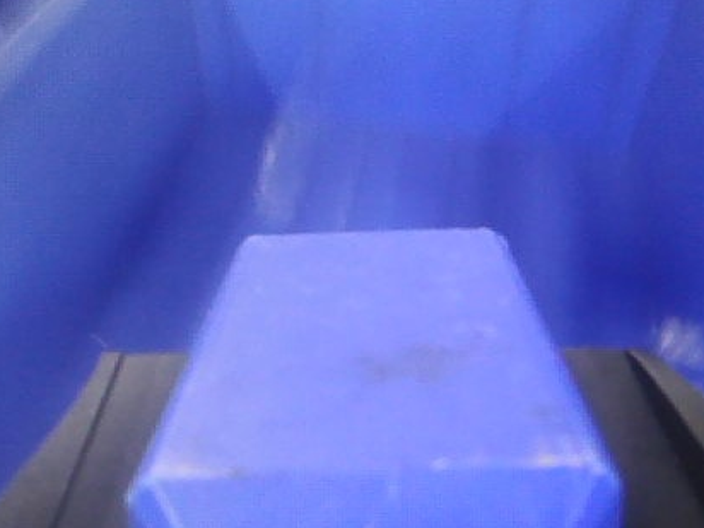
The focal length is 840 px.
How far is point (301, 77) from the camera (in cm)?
58.6
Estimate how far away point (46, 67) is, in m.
0.385
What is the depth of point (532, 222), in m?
0.538
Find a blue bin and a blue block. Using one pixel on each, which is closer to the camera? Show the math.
Blue bin: at (573, 91), depth ≈ 56.4 cm
Blue block: at (376, 446), depth ≈ 7.2 cm
Comparison: 7.2 < 56.4
Answer: blue block
